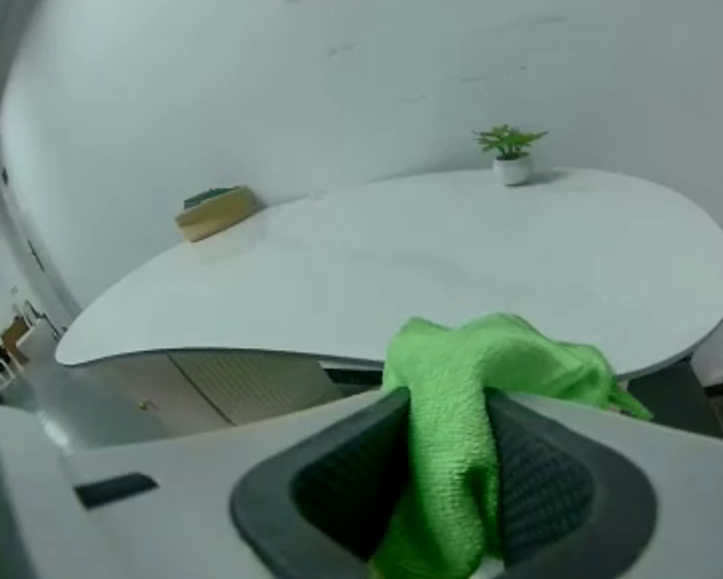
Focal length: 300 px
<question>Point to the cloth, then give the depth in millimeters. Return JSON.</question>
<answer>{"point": [471, 429], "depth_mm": 89}</answer>
